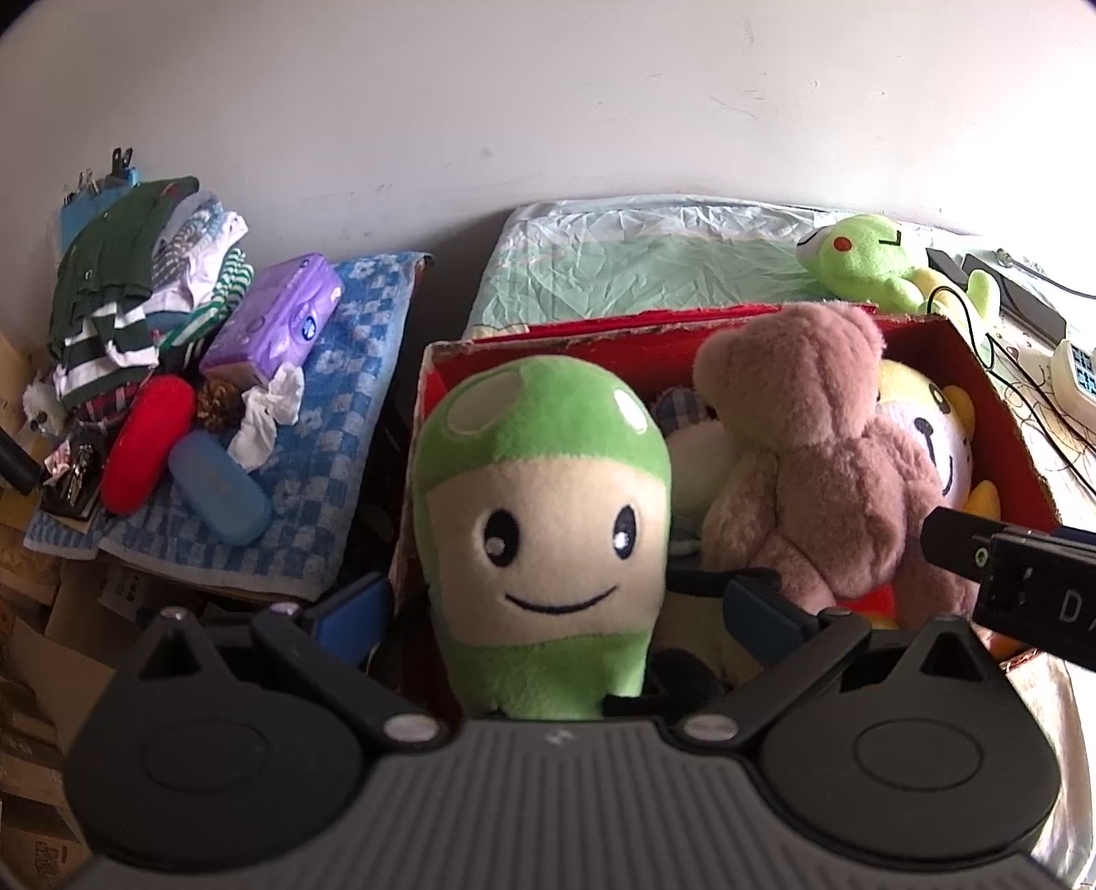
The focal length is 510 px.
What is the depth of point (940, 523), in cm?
12.7
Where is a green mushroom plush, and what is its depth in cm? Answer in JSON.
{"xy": [545, 507], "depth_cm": 12.2}
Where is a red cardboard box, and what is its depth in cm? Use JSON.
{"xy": [987, 384], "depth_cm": 19.8}
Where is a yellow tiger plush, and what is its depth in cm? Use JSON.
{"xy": [939, 439], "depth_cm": 19.0}
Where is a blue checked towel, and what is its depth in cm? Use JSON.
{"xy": [343, 411], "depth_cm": 41.3}
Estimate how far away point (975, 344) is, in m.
0.330
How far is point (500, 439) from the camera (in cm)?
12.5
